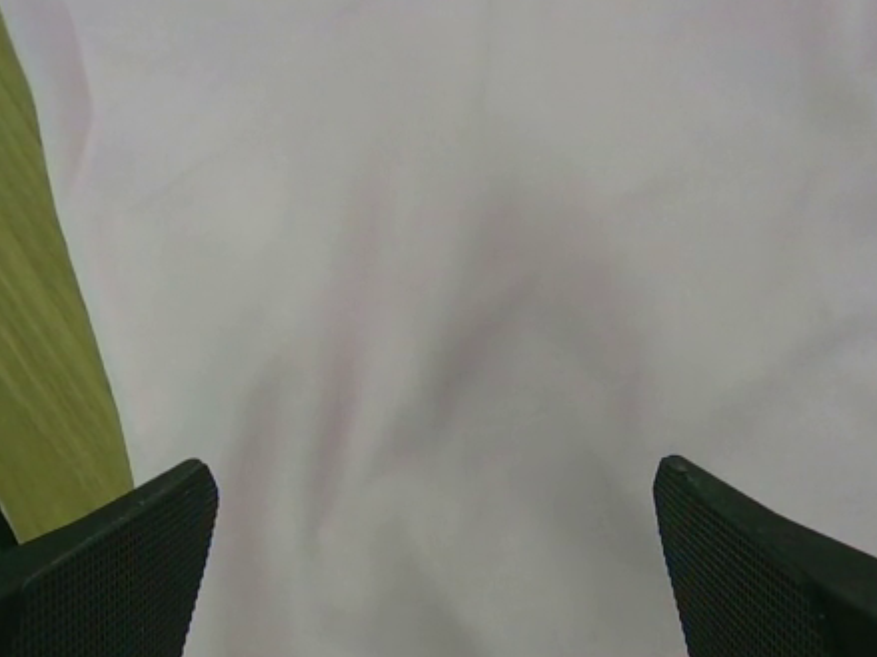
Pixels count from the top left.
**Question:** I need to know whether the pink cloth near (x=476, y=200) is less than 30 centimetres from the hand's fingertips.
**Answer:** Yep

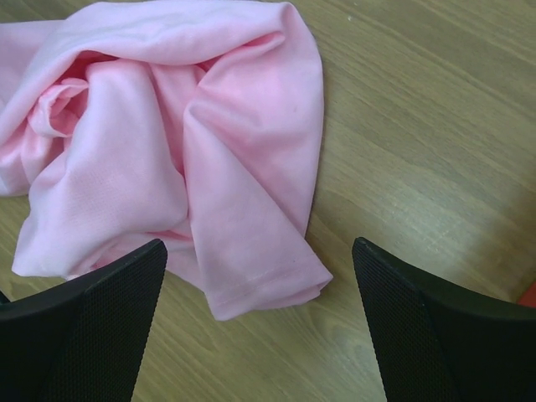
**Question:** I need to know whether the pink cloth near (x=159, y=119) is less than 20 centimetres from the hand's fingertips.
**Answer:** Yep

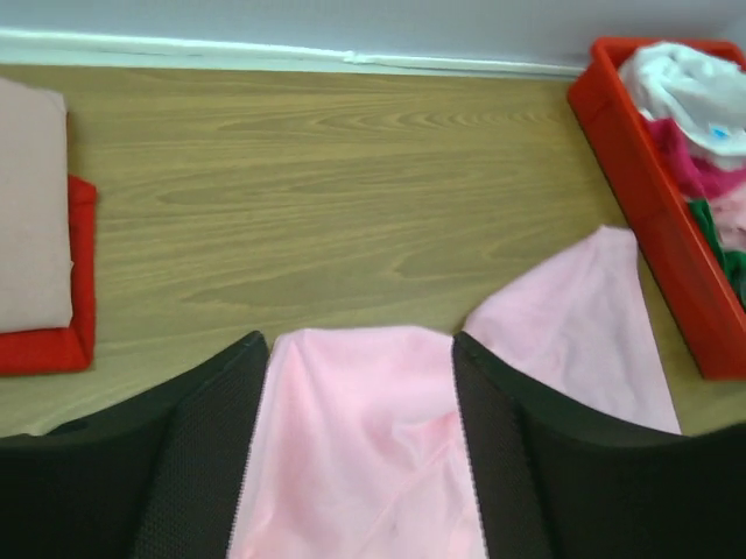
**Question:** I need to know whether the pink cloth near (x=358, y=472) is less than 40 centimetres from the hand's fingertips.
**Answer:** Yep

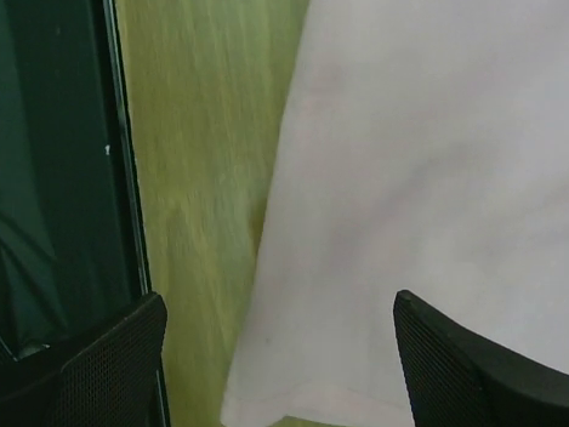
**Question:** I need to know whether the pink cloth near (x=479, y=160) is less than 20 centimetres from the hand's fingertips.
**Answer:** Yep

